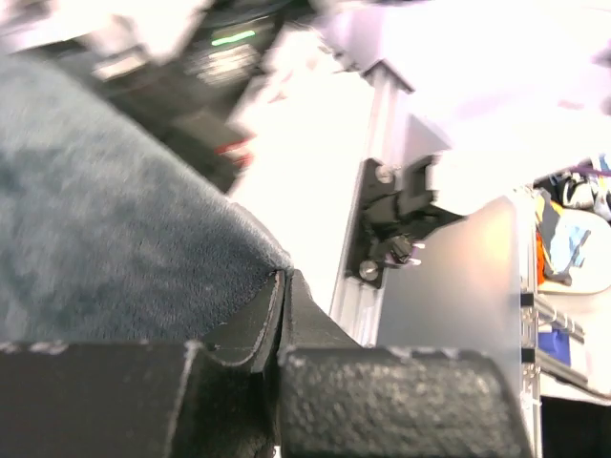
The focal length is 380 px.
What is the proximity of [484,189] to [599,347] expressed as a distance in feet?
2.674

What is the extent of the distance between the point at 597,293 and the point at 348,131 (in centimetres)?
116.4

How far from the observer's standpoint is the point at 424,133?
2.327 ft

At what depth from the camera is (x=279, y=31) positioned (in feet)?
0.754

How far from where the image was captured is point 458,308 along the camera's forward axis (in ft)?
2.164

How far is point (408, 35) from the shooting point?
610 mm

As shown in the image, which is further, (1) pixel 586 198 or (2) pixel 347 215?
(1) pixel 586 198

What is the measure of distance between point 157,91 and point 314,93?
0.369m

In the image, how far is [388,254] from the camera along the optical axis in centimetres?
55.9

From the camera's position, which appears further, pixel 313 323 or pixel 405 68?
pixel 405 68

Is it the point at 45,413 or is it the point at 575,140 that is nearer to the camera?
the point at 45,413

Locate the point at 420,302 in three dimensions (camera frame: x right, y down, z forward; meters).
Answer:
(0.187, 0.111, 0.599)

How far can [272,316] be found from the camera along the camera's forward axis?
0.310ft

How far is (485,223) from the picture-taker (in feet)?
2.556

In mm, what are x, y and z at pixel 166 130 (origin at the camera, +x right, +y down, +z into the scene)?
(-81, -61, 222)

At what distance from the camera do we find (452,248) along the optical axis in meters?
0.686

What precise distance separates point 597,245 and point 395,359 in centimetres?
164.1
